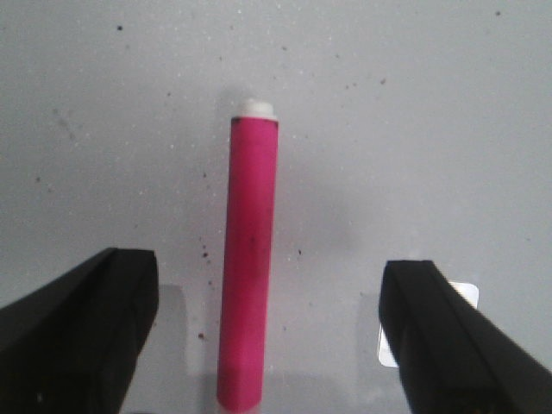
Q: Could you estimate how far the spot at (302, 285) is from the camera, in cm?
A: 15.2cm or so.
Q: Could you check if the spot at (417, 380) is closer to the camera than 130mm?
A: yes
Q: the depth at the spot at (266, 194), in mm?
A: The camera is 139mm from the spot at (266, 194).
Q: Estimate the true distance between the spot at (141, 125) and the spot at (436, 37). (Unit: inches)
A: 4.2in or so.
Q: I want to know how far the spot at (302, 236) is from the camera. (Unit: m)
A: The camera is 0.151m from the spot at (302, 236).
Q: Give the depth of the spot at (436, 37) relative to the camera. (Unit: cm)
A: Close to 15.0cm.
